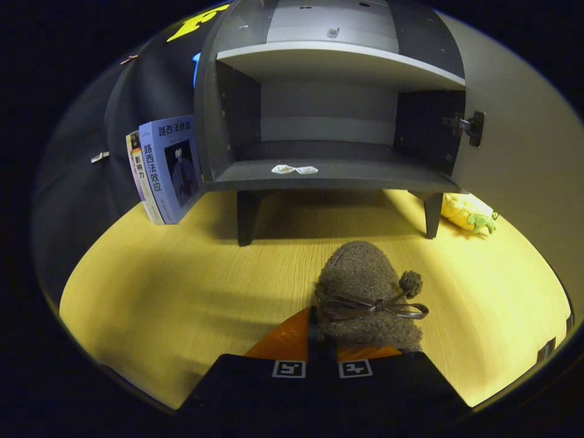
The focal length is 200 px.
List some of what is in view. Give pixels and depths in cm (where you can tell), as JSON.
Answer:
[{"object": "brown fuzzy shoe", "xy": [365, 292]}, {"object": "small white packet", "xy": [281, 170], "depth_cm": 25.3}, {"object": "grey shoe cabinet", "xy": [330, 177], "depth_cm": 22.6}, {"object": "yellow wooden tabletop", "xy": [173, 286], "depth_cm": 23.8}]

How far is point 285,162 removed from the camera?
0.28 meters

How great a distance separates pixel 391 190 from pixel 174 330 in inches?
21.96

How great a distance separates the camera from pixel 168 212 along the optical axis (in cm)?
37.1

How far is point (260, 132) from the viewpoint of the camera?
0.45 metres

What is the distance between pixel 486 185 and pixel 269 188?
0.27 metres

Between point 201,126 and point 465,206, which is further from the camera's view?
point 465,206

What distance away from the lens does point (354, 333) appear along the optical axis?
3.58 inches

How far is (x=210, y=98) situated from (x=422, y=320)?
39.4 centimetres

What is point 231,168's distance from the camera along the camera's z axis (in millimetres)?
273

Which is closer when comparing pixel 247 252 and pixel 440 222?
pixel 247 252

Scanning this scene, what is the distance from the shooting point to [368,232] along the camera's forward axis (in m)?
0.33

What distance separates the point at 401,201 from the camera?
424 millimetres

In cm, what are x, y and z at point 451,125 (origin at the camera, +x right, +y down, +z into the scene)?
(23.8, -17.5, 20.2)

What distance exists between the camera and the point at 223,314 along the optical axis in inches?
7.96

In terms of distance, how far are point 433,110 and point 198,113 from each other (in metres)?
0.38

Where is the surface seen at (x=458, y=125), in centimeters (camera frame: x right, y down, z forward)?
(22.7, -16.1, 17.6)

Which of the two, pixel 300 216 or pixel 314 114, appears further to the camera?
pixel 314 114
